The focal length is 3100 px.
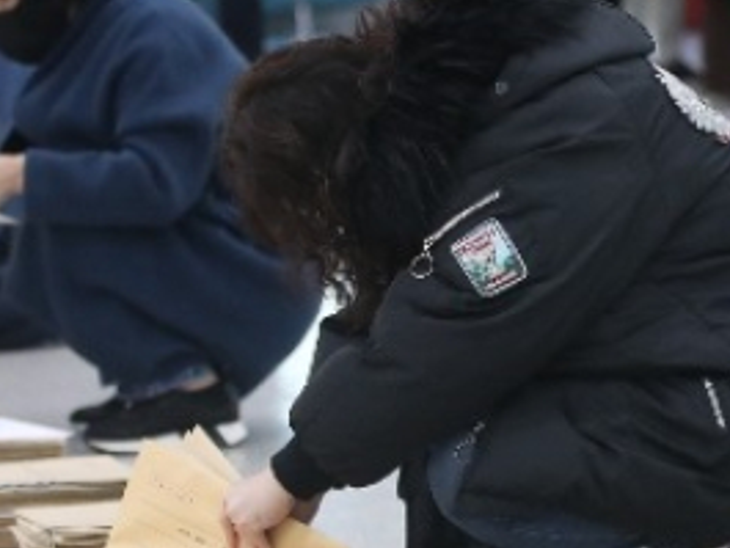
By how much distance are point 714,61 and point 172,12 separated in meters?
6.99

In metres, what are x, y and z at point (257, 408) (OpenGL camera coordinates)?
(-0.19, -0.24, -5.62)

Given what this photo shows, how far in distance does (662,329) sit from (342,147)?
17.5 inches

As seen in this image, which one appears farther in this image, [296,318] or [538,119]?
[296,318]

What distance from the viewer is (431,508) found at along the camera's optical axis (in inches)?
150

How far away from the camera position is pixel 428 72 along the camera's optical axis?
3.36m

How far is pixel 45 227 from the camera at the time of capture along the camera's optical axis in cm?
517

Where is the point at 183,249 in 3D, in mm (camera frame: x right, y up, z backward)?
(-301, 41, -5165)

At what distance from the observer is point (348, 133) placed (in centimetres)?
334

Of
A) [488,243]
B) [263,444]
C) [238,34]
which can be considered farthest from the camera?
[238,34]

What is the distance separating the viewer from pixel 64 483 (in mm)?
4371

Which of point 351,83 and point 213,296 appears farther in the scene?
point 213,296

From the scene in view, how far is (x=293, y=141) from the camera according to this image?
3.33 meters

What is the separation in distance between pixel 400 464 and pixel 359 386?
0.20 meters

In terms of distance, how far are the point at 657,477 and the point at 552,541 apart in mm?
155

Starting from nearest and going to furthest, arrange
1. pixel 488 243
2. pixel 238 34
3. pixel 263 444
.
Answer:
pixel 488 243
pixel 263 444
pixel 238 34

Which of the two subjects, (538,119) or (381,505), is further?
(381,505)

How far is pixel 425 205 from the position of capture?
334 centimetres

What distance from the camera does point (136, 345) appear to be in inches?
205

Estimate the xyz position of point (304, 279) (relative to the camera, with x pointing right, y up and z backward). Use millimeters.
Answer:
(-67, -6, -3469)

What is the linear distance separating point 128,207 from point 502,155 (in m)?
1.72

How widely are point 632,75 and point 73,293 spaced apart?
1.92m

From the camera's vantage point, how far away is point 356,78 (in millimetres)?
3370
